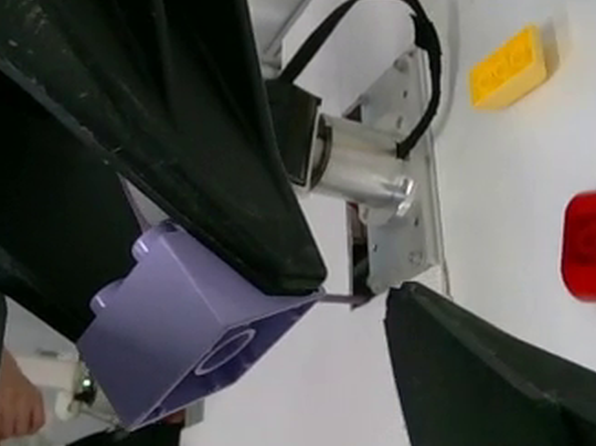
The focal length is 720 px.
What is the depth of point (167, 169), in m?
0.121
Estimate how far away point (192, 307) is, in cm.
11.7
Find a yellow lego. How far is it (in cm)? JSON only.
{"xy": [510, 70], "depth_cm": 47.1}
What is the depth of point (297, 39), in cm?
88.4
